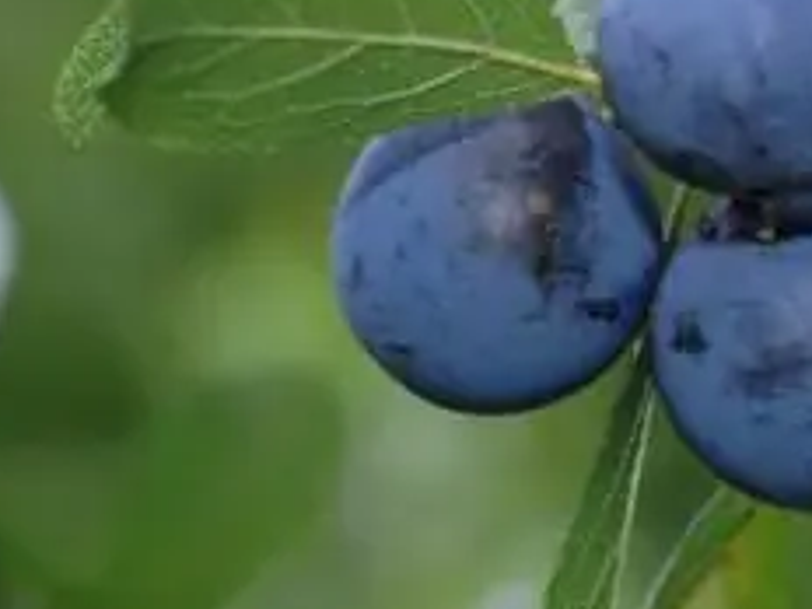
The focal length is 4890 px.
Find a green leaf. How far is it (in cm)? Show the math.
Pixel: (334, 29)
Edge pixels: (131, 47), (551, 15)
Apparent size = √((551 - 131)² + (47 - 15)²) = 421 px
Real size ≈ 1.6 cm
Depth = focal length × real size / apparent size = 4890 × 1.6 / 421 = 18.6 cm
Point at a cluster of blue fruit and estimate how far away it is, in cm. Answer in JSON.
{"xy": [796, 120], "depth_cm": 18.5}
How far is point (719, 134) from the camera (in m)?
0.185
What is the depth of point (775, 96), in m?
0.185
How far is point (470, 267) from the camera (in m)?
0.193
